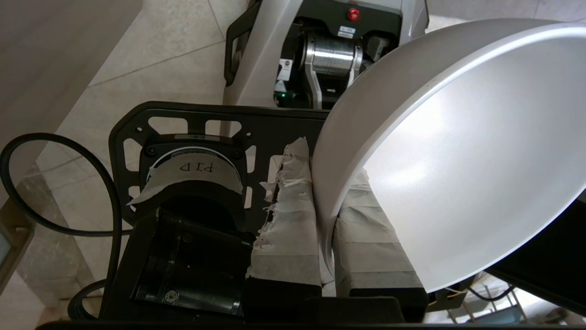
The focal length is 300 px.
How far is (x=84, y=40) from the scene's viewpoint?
0.437m

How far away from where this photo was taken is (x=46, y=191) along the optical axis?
1131 millimetres

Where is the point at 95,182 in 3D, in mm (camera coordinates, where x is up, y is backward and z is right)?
(-42, -1148, -763)

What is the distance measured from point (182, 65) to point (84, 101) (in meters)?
0.338

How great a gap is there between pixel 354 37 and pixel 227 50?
31.5 cm

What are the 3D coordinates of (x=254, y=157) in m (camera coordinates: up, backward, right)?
(0.014, -0.306, -0.038)

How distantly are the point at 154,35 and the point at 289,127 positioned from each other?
760mm

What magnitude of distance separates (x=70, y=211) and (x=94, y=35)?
1.027 meters

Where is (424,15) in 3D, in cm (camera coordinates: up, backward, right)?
(38.7, -72.7, 32.9)

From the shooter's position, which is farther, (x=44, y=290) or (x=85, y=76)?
(x=44, y=290)

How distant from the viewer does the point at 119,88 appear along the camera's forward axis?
3.049 ft

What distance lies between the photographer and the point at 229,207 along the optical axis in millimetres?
230

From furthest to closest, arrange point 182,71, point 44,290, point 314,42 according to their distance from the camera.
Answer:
point 44,290
point 182,71
point 314,42

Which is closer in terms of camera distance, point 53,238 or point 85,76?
point 85,76

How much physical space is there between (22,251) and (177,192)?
4.636 ft

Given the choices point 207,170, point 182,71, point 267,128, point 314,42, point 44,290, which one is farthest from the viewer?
point 44,290

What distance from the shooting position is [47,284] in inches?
58.71

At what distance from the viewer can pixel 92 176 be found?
1128 millimetres

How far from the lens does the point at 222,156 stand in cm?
27.8

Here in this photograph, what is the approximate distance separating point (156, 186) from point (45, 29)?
27.1cm

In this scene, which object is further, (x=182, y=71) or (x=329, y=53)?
(x=182, y=71)

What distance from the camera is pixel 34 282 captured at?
4.801ft

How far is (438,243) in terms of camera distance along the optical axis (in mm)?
206
